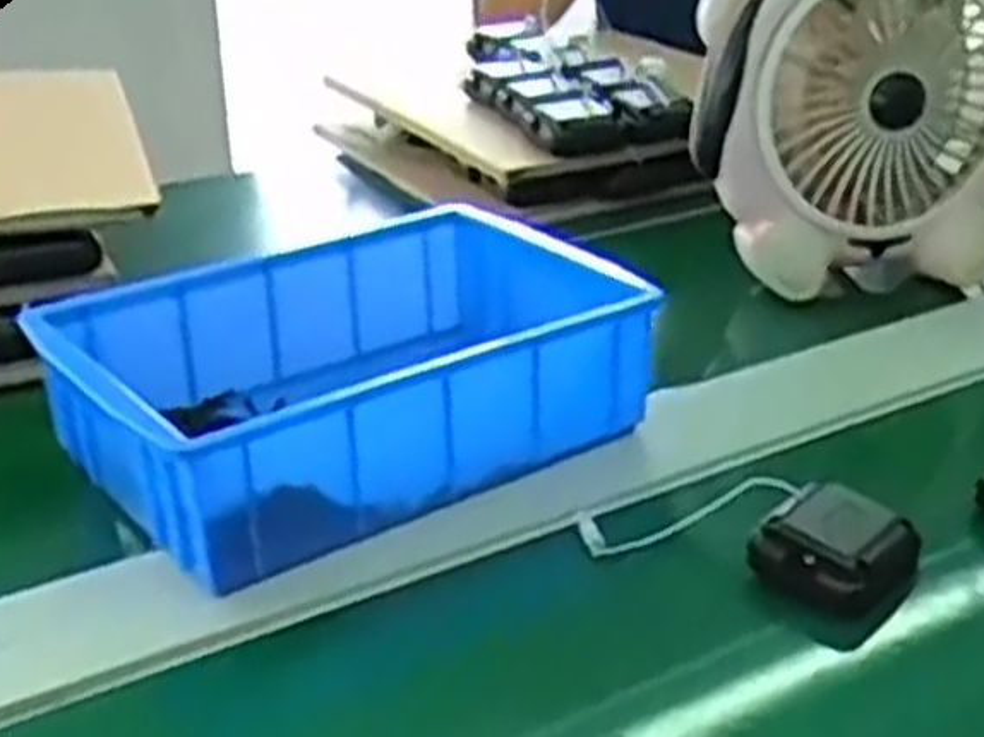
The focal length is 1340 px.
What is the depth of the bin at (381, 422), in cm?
75.0
